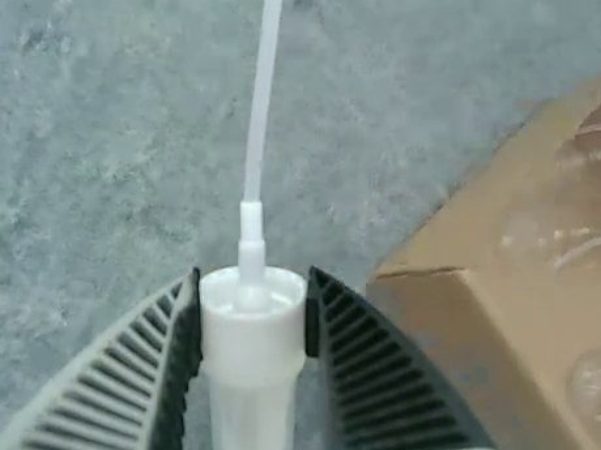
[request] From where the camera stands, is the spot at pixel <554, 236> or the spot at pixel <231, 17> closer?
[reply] spot at pixel <231, 17>
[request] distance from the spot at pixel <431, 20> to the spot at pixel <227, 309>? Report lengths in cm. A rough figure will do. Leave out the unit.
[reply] 24
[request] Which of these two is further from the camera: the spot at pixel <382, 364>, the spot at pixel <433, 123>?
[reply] spot at pixel <433, 123>
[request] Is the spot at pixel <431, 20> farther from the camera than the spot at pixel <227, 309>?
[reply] Yep
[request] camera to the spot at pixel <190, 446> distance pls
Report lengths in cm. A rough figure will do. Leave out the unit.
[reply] 21
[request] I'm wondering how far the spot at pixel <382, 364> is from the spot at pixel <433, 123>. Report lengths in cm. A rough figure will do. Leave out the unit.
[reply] 22
